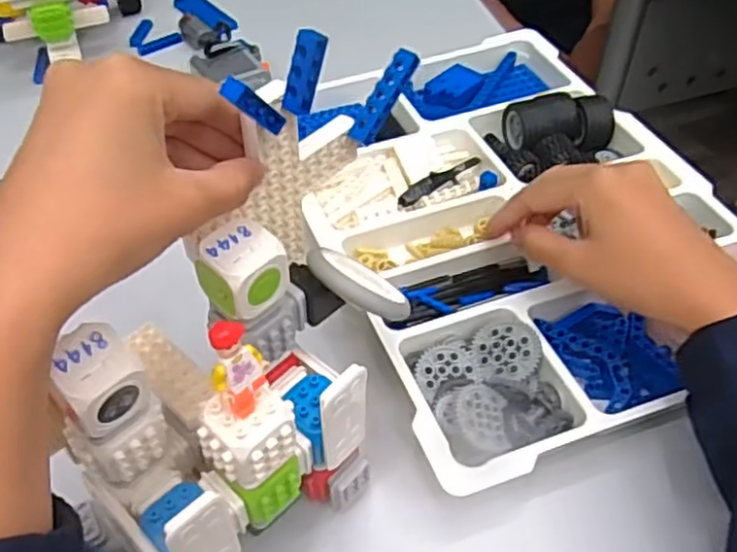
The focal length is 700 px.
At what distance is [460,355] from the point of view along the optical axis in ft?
1.370

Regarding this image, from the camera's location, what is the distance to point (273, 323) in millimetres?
319

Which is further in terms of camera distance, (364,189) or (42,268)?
(364,189)

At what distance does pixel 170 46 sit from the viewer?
0.731 meters

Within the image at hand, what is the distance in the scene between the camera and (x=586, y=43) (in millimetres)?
1580

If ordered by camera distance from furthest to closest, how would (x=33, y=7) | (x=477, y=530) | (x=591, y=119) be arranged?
(x=33, y=7) → (x=591, y=119) → (x=477, y=530)

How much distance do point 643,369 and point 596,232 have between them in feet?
0.342

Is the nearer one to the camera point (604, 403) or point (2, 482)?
point (2, 482)

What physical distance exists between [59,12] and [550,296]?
51.8 centimetres

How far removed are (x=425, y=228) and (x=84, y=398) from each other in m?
0.311

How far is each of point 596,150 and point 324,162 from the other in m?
0.308

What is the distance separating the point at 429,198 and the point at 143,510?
305mm

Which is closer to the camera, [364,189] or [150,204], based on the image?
[150,204]

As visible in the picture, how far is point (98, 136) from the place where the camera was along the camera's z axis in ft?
0.726

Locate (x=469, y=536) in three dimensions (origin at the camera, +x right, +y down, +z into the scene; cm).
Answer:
(5.3, 13.7, 37.1)

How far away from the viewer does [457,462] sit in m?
0.365

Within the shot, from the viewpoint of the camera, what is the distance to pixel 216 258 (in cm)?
28.7

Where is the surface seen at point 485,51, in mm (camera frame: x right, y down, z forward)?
(102, -198, 639)

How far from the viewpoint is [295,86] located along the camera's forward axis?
283 millimetres

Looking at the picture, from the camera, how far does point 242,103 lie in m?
0.261

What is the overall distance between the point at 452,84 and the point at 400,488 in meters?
0.356

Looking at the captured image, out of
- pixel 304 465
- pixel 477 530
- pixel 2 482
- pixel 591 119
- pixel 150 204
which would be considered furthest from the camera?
pixel 591 119

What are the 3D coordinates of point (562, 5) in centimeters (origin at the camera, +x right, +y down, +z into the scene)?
(48.0, -67.4, 182.6)
